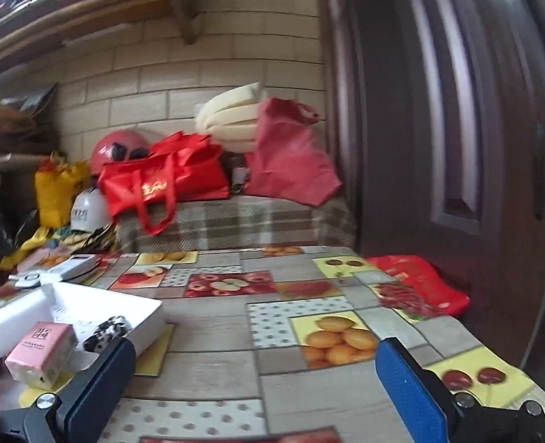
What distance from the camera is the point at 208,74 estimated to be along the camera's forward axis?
110.3 centimetres

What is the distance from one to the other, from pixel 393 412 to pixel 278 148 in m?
0.75

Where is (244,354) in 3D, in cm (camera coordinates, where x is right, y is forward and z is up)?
(-3.1, 30.1, -15.1)

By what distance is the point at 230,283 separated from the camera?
0.52 meters

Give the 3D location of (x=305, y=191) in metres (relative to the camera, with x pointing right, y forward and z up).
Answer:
(0.095, 0.809, 0.086)

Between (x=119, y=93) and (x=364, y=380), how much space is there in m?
1.34

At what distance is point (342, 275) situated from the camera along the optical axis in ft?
1.80

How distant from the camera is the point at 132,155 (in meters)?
0.90

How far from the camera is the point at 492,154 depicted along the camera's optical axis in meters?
0.50

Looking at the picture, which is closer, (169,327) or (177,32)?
(169,327)

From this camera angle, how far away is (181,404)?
0.700 feet

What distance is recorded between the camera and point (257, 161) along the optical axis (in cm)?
84.1

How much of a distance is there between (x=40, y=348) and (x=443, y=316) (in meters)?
0.49

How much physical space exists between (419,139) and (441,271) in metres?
0.41

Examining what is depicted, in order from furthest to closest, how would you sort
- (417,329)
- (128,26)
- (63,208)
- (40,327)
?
(128,26) > (63,208) > (417,329) > (40,327)

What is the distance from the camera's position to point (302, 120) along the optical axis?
95.7 centimetres

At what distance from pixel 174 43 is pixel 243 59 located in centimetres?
32.3

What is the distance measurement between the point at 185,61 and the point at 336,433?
4.351ft

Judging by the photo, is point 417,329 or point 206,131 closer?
point 417,329

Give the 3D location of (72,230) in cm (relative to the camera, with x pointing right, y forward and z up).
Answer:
(-73.3, 87.4, -1.2)

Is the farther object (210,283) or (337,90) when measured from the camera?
(337,90)

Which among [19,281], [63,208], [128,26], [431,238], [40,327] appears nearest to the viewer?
[40,327]

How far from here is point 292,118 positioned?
2.890ft
